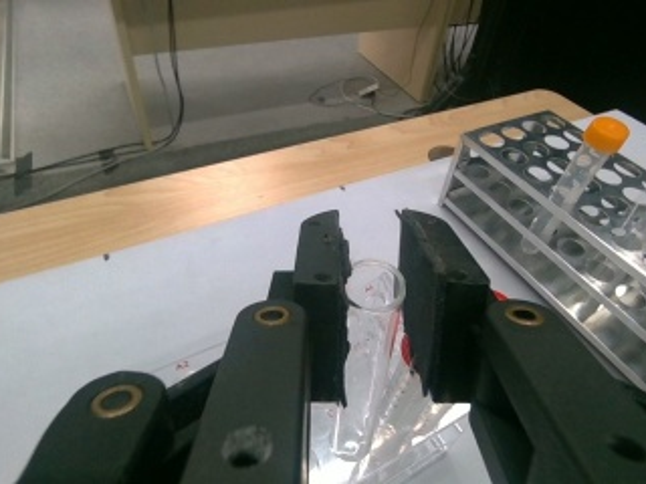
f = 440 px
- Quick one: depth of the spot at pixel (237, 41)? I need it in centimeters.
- The spot at pixel (237, 41) sits 143.4 cm from the camera.
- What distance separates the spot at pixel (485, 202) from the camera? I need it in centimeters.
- Along the camera's viewing axis, the spot at pixel (485, 202) is 35.2 cm out.
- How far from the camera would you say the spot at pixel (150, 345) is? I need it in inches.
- The camera is separated from the spot at pixel (150, 345) by 10.7 in.
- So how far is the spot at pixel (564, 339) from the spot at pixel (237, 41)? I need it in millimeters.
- Measured point to point, the spot at pixel (564, 339) and the spot at pixel (237, 41) are 1557 mm apart.
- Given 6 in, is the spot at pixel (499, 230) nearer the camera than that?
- Nope.
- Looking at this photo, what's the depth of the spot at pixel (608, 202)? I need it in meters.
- The depth of the spot at pixel (608, 202) is 0.292 m.
